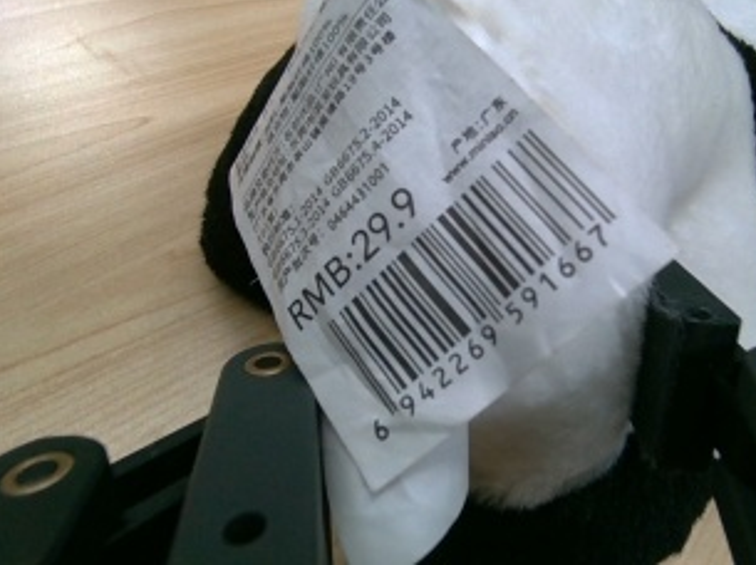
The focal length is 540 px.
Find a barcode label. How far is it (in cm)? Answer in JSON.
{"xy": [474, 254], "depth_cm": 6.5}
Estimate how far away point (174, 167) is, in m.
0.189
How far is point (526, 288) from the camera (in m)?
0.063
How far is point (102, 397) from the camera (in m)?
0.141
